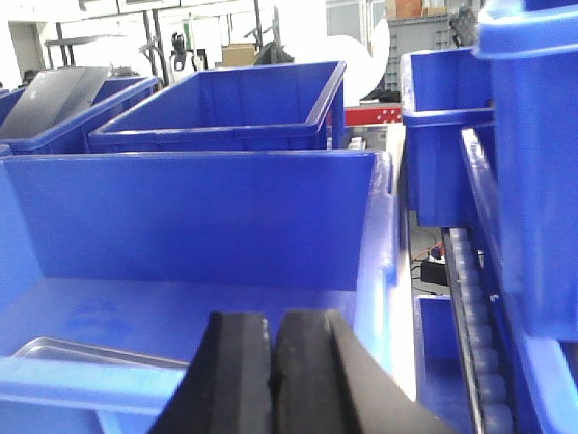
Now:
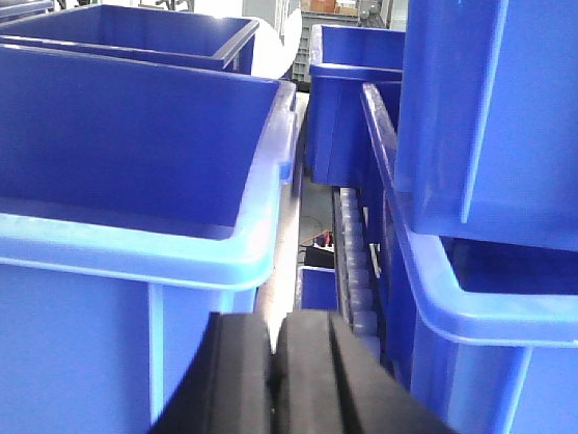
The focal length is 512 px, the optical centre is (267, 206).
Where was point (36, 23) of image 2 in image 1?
[147, 108]
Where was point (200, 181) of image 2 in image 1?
[308, 251]
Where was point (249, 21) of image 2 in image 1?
[336, 64]
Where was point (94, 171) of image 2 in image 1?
[212, 252]
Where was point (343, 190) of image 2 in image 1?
[454, 231]
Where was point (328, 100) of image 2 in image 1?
[426, 148]
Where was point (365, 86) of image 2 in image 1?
[463, 132]
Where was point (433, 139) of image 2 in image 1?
[537, 251]
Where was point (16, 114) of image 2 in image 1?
[141, 210]
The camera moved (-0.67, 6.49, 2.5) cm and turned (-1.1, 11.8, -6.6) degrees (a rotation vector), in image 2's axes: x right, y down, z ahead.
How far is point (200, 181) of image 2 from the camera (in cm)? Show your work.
Match in image 1: (308, 251)
Lens distortion: small
Without the rotation = (308, 251) rotated by (1.1, -11.8, 6.6) degrees = (197, 240)
Parallax in y = 240 − 181 = 59 px
Pixels from centre = 240 − 206 = 34 px
Depth = (focal length × move down − pixels from centre × move ahead) / parallax = (512 × 6.49 − 34 × 2.5) / 59 = (3322.88 − 85) / 59 = 3237.88 / 59 = 54.9 cm
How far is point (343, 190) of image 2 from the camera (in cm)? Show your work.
Match in image 1: (454, 231)
Lens distortion: small
Without the rotation = (454, 231) rotated by (1.1, -11.8, 6.6) degrees = (338, 234)
Parallax in y = 234 − 190 = 44 px
Pixels from centre = 234 − 206 = 28 px
Depth = (focal length × move down − pixels from centre × move ahead) / parallax = (512 × 6.49 − 28 × 2.5) / 44 = (3322.88 − 70) / 44 = 3252.88 / 44 = 73.9 cm
